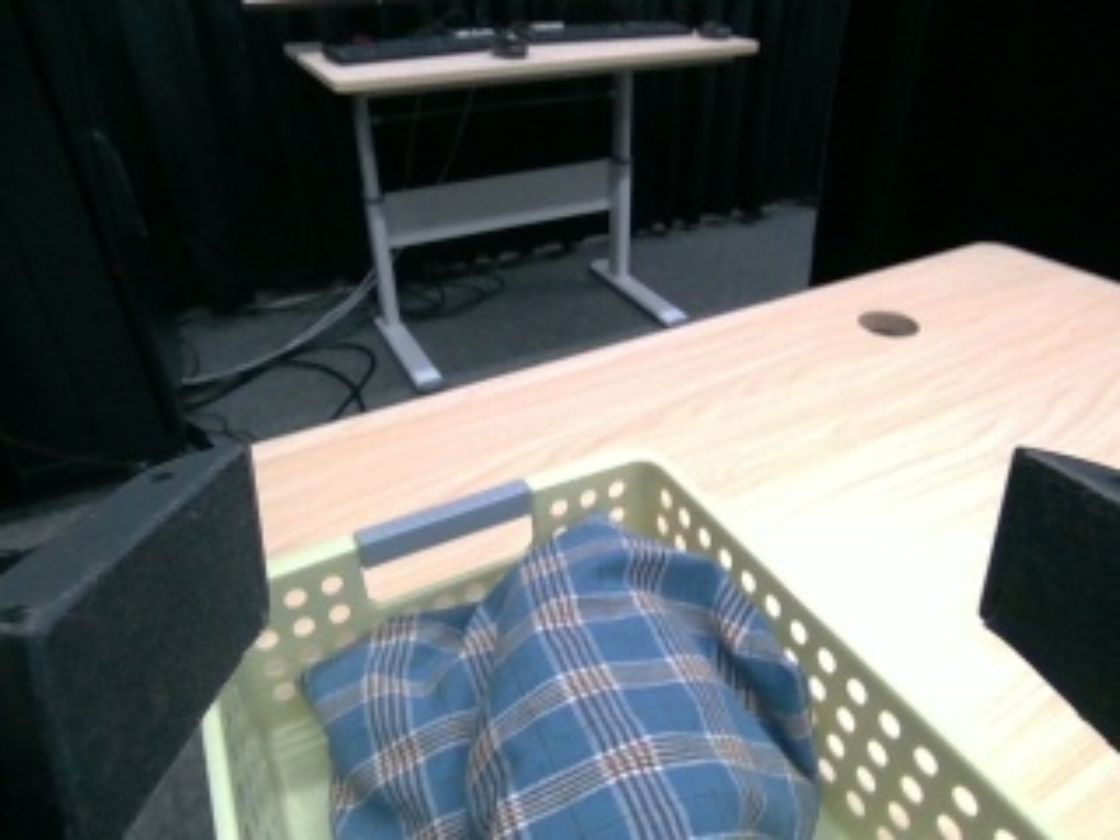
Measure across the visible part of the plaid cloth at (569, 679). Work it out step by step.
Physical span ≈ 19.6 cm
Endpoints: (306, 679), (803, 679)
Span in the image = 803 − 306 = 497 px
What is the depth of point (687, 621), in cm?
31.3
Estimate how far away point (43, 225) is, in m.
1.32
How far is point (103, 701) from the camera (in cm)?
6.3
